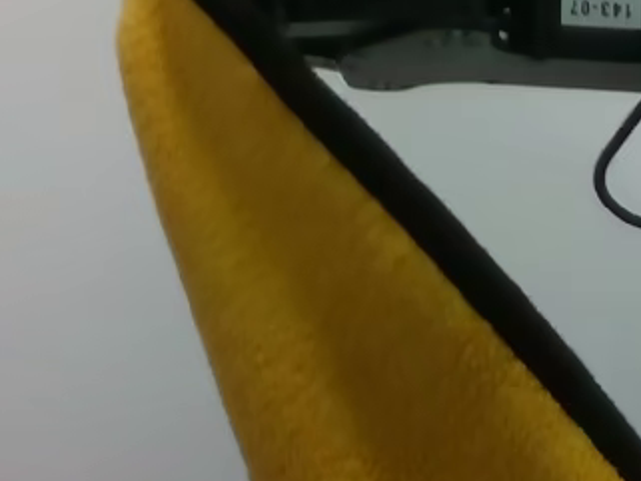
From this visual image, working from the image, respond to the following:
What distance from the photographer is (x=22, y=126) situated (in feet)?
1.834

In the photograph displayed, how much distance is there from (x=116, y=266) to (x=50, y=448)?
8.9 cm

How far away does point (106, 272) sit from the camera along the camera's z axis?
1.853ft

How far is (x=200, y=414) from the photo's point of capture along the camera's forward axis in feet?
1.890

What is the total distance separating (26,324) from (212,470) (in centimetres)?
10.9

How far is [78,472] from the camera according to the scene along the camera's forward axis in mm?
533

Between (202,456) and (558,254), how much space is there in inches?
11.97

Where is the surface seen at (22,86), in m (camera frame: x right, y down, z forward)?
(-0.132, -0.068, 0.564)

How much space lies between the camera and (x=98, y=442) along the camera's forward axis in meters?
0.542

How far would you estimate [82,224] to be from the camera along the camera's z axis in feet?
1.849

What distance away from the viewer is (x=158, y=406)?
0.564 m

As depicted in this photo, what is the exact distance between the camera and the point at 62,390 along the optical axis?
53.9 cm

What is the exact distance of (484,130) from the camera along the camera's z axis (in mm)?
757

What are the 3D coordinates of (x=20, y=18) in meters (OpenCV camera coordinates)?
(-0.134, -0.099, 0.571)

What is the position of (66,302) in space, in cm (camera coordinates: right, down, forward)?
(-11.1, 2.8, 55.0)
